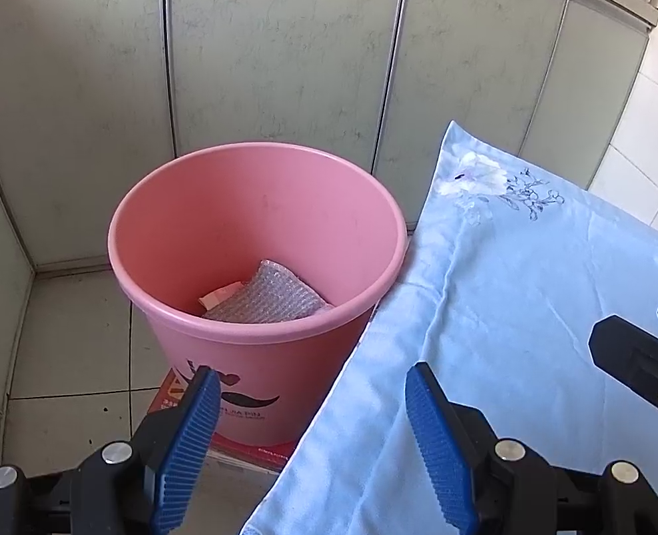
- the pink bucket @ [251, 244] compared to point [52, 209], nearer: The pink bucket @ [251, 244]
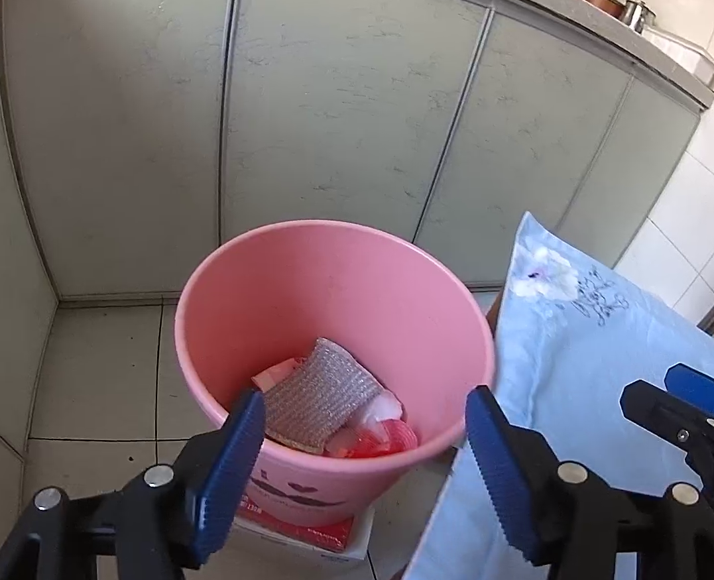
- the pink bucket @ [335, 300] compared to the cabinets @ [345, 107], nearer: The pink bucket
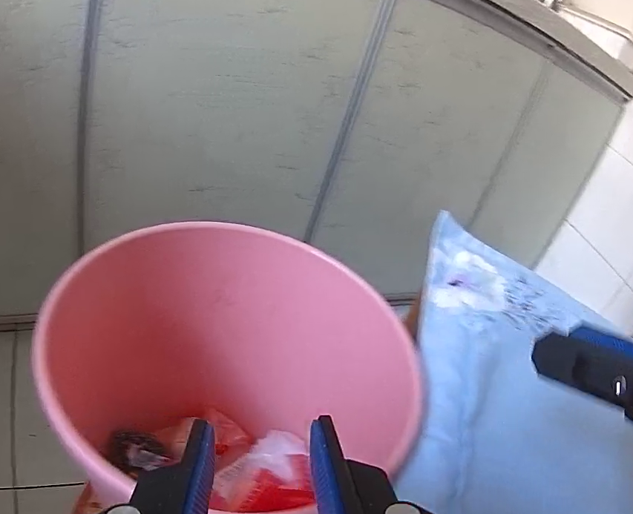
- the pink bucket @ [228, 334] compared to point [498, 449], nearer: Point [498, 449]
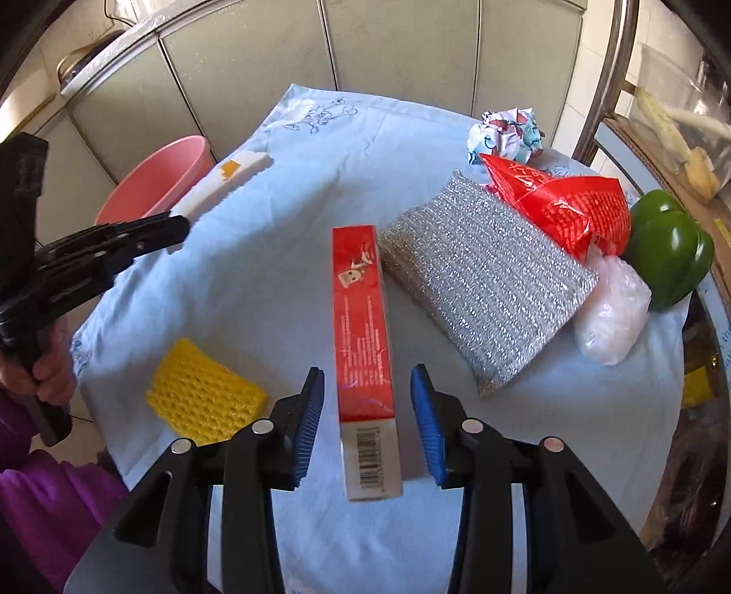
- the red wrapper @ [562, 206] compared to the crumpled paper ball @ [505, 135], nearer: The red wrapper
